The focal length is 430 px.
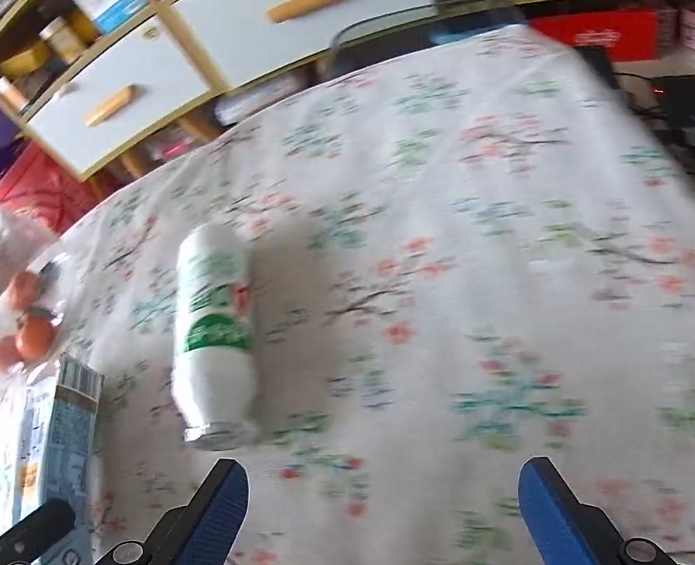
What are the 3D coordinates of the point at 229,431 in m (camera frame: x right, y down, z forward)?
(-0.049, 0.060, 0.166)

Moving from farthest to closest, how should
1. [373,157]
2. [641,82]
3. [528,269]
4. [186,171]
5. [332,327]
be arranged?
[641,82] → [186,171] → [373,157] → [332,327] → [528,269]

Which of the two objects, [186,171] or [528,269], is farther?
[186,171]

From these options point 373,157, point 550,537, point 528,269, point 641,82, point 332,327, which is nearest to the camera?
point 550,537

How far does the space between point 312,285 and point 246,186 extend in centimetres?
10.6

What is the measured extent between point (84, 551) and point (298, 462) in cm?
13.1

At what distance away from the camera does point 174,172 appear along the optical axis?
326 millimetres

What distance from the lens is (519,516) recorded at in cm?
12.4

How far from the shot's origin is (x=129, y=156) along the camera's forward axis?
81.6 cm

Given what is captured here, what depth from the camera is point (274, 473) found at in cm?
16.8

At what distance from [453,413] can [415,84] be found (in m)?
0.218

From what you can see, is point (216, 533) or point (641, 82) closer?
point (216, 533)

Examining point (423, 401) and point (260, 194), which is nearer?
point (423, 401)

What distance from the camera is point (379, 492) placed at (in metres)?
0.147

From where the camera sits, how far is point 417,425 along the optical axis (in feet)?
0.512

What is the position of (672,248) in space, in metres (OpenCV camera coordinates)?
(0.138, -0.021, 0.148)

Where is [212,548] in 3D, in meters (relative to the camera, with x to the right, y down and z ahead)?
(-0.032, 0.058, 0.080)

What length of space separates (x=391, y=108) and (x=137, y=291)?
204 mm

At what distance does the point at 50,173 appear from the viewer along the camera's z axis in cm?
80.5

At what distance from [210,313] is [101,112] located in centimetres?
70.6

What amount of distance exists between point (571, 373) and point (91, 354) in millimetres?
283

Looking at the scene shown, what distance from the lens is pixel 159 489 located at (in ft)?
0.612

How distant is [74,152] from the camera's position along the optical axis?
739 mm
